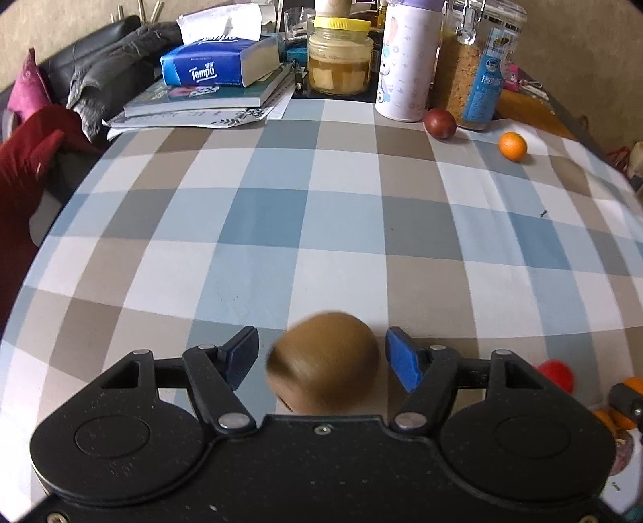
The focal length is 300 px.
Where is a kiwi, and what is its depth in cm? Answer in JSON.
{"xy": [324, 358], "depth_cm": 12.1}
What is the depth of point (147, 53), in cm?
49.8
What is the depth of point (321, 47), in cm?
31.3
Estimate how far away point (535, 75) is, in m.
1.033
